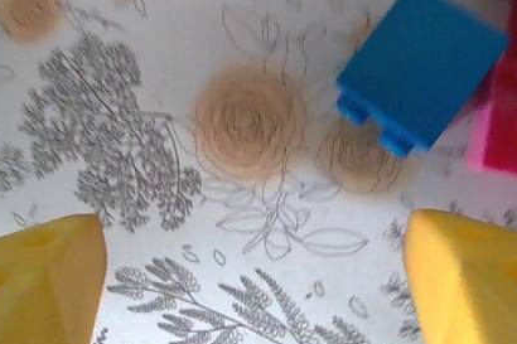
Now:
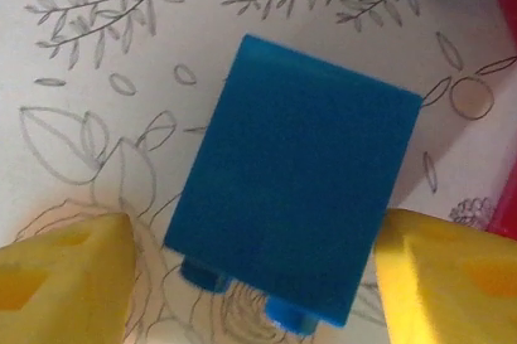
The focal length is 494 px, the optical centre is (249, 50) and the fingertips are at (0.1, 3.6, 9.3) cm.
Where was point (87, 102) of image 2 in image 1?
[268, 9]
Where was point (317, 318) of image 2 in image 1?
[416, 144]
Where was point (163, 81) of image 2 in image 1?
[321, 3]
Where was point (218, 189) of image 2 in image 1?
[378, 58]
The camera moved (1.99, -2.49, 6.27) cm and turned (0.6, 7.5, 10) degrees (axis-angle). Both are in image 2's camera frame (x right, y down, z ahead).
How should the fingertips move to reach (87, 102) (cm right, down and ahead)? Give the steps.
Same point in image 1: (268, 9)
Lens distortion: small
With the camera's turn undone = (268, 9) rotated by (-0.6, -7.5, -10) degrees = (197, 17)
Disparity in x = 197 - 87 = 110 px
Pixels from centre = 197 - 249 = -52 px
Depth = (focal length * move right - pixels from centre * move ahead) / disparity = (494 * 1.99 - (-52) * 6.27) / 110 = (983.06 - (-326.04)) / 110 = 1309.1 / 110 = 11.9 cm
Right of the camera = (x - centre x) * depth / focal length = (87 - 249) * 11.9 / 494 = -3.9 cm
Down from the camera = (y - centre y) * depth / focal length = (102 - 50) * 11.9 / 494 = 1.3 cm
Offset = (right, down, depth) - fingertips = (-3.9, 1.3, 11.9) - (0.1, 3.6, 9.3) = (-4.0, -2.3, 2.6) cm
If I closed now, would that point be between the fingertips? no
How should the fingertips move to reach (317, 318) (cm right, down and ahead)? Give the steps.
Same point in image 1: (416, 144)
Lens distortion: small
With the camera's turn undone = (416, 144) rotated by (-0.6, -7.5, -10) degrees = (361, 122)
Disparity in y = 122 - 318 = -196 px
Pixels from centre = 122 - 50 = 72 px
Depth = (focal length * move down - pixels from centre * move ahead) / disparity = (494 * (-2.49) - 72 * 6.27) / (-196) = (-1230.06 - 451.44) / (-196) = -1681.5 / (-196) = 8.6 cm
Right of the camera = (x - centre x) * depth / focal length = (317 - 249) * 8.6 / 494 = 1.2 cm
Down from the camera = (y - centre y) * depth / focal length = (318 - 50) * 8.6 / 494 = 4.7 cm
Offset = (right, down, depth) - fingertips = (1.2, 4.7, 8.6) - (0.1, 3.6, 9.3) = (1.1, 1.1, -0.7) cm
If I closed now, would that point be between the fingertips? yes
